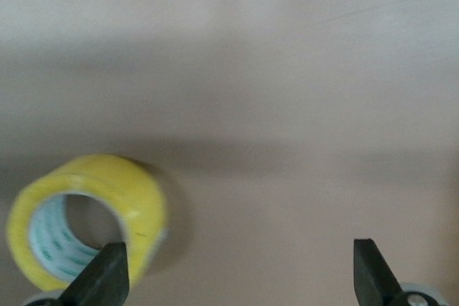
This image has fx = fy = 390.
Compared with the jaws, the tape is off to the left.
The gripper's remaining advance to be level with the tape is 12.1 cm.
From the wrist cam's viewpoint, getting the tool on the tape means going down.
